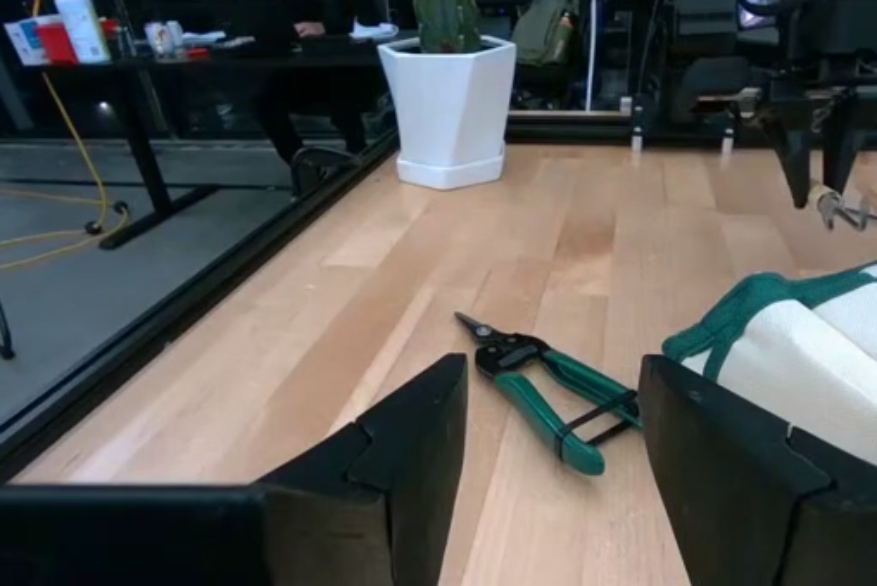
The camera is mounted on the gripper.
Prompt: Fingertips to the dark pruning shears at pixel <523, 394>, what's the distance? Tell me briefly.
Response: About 20.9 cm.

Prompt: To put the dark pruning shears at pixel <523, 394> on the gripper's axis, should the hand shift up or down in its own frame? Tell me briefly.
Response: Move down.

